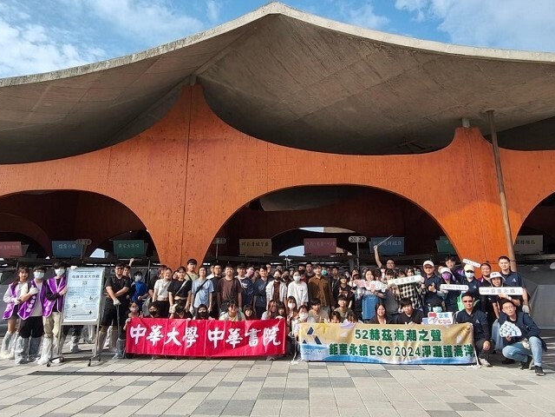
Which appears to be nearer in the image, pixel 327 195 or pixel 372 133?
pixel 372 133

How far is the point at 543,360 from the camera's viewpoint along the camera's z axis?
641 centimetres

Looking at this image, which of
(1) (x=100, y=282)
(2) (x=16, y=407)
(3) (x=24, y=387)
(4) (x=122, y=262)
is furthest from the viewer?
(4) (x=122, y=262)

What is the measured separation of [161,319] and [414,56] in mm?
7903

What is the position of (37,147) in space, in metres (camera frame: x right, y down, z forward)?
(-8.26, -2.11, 13.42)

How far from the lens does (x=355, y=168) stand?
35.0ft

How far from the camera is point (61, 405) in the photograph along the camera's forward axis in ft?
13.1

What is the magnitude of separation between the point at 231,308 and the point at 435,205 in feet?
21.2

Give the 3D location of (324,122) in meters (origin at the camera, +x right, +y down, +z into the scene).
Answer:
(1.56, -2.80, 12.56)

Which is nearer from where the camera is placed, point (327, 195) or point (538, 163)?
point (538, 163)

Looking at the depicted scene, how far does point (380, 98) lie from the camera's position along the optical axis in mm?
10708

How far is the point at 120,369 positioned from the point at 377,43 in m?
8.30

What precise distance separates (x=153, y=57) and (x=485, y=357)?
915cm

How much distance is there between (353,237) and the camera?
51.6ft

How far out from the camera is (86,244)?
53.5 ft

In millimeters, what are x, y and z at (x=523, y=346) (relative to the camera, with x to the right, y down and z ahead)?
(3585, 2003, 5520)

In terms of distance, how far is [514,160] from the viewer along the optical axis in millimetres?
10514

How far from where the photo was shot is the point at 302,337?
6.20m

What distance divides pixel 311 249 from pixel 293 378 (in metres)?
11.6

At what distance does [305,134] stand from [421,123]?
391cm

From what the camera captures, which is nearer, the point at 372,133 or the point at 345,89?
the point at 345,89

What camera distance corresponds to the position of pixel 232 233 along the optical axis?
17906mm

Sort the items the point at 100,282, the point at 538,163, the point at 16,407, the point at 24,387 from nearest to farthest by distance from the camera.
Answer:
1. the point at 16,407
2. the point at 24,387
3. the point at 100,282
4. the point at 538,163
